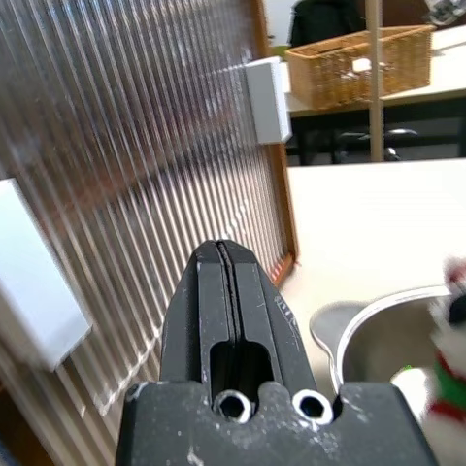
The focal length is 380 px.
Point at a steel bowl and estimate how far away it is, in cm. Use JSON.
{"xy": [380, 339], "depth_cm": 22.9}
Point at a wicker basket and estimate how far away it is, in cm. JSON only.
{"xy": [330, 70], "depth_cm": 91.6}
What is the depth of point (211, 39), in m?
0.245
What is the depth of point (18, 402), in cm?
14.0
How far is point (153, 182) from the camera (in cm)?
20.2
